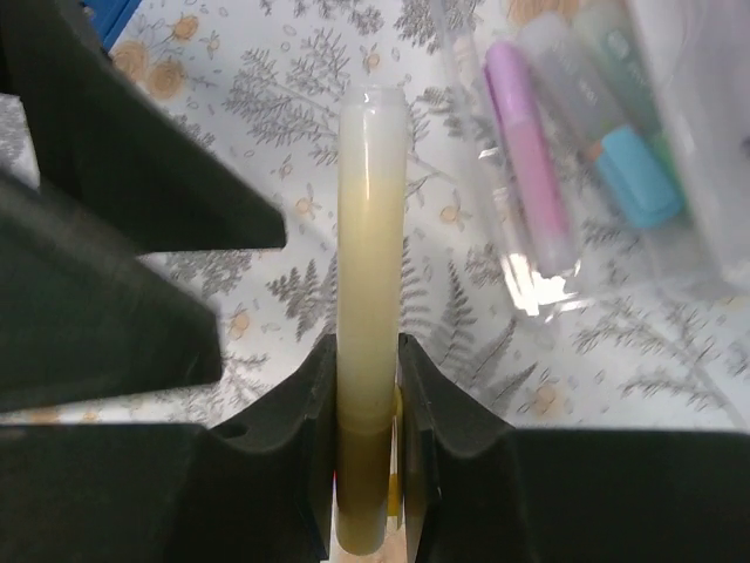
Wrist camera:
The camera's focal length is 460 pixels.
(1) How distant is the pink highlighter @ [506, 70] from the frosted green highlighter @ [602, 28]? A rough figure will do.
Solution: 2 inches.
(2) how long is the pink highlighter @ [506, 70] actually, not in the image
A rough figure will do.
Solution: 5 inches.
